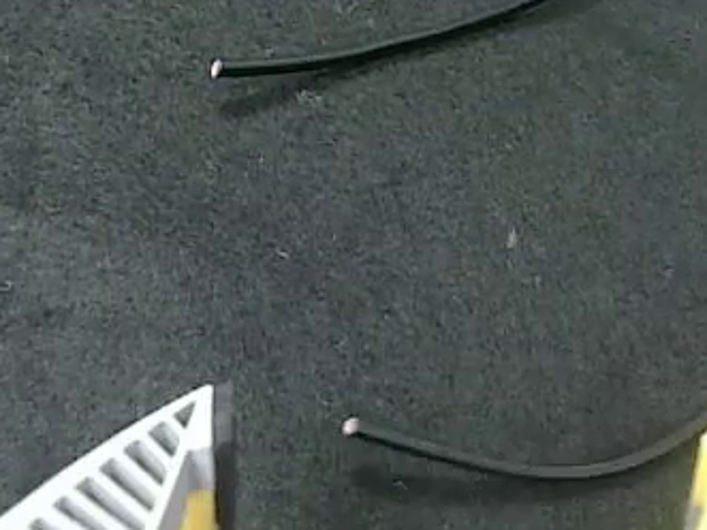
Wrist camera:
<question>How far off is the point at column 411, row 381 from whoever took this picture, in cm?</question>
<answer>About 20.9 centimetres.</answer>
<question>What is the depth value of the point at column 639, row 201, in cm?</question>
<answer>About 25.0 centimetres.</answer>
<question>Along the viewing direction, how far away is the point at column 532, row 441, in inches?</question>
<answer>About 8.2 inches.</answer>
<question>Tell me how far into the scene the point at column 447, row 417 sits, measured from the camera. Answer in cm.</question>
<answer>About 20.6 centimetres.</answer>
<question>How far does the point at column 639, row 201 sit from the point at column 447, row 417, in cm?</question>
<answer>About 8.3 centimetres.</answer>
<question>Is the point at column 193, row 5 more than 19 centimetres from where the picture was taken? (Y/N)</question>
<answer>Y.</answer>
